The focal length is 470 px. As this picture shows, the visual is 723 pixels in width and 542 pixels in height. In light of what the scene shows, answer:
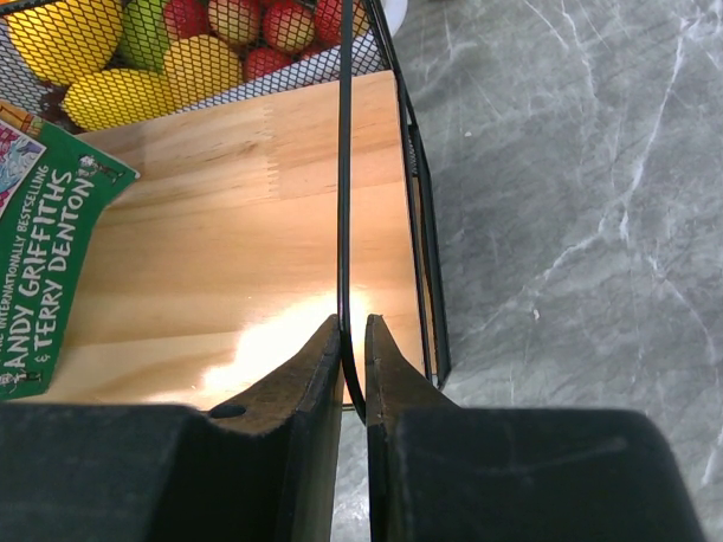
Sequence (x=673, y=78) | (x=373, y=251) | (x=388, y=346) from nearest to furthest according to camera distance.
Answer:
(x=388, y=346) < (x=373, y=251) < (x=673, y=78)

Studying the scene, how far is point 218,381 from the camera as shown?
0.218 m

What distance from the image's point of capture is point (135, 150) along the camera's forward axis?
0.243 meters

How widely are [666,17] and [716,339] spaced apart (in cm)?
24.7

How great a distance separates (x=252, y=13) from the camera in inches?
13.10

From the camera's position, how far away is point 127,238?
0.238 metres

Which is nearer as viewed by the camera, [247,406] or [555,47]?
[247,406]

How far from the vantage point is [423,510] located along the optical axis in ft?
0.096

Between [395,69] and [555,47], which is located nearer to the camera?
[395,69]

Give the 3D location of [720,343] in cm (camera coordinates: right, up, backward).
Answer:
(25.2, -5.1, -31.8)

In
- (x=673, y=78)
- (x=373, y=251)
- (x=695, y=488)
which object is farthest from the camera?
(x=673, y=78)

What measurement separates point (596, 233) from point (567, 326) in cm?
7.3

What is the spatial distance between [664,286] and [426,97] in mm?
235

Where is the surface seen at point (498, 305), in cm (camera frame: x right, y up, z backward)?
(10.5, -2.7, -35.4)

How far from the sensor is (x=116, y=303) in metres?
0.236

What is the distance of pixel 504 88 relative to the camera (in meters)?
0.372

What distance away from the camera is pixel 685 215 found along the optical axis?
0.332m

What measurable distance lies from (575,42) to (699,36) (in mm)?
89

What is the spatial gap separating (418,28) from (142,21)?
219 mm

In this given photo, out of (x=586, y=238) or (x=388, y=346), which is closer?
(x=388, y=346)

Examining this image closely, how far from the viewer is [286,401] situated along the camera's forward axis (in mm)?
79

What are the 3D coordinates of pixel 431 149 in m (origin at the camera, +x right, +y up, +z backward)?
(0.057, 0.100, -0.380)

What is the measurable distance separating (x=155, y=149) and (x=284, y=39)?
0.153m
